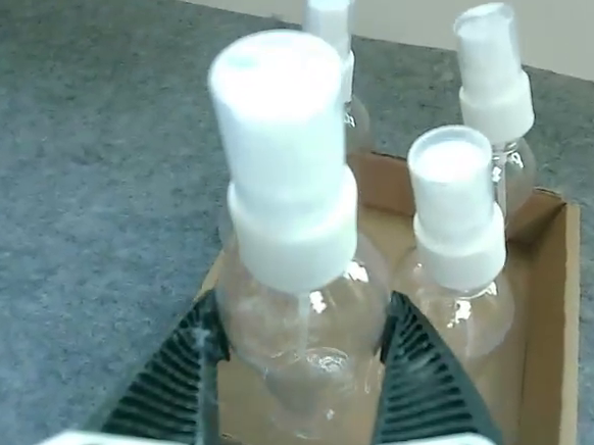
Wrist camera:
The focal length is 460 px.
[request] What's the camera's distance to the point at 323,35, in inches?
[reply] 6.2
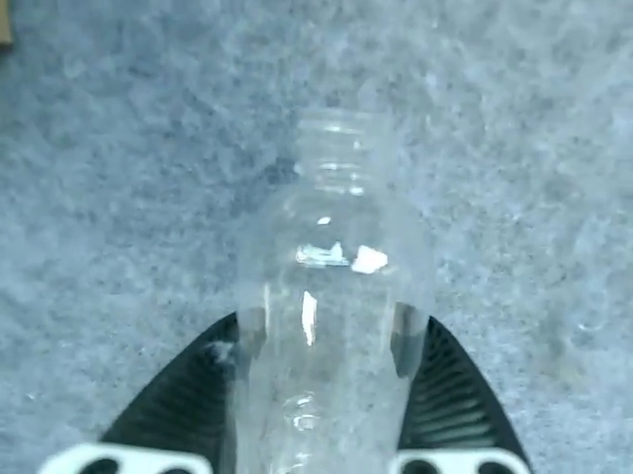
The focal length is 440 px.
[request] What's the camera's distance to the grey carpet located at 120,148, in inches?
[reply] 4.7
